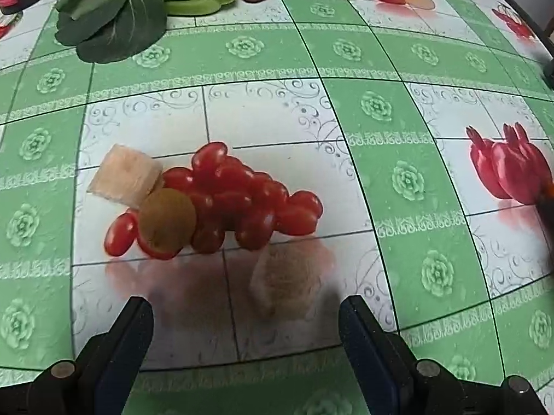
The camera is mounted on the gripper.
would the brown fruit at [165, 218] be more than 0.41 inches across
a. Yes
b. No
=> a
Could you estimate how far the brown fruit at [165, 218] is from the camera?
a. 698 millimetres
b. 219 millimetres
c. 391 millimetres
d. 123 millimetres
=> d
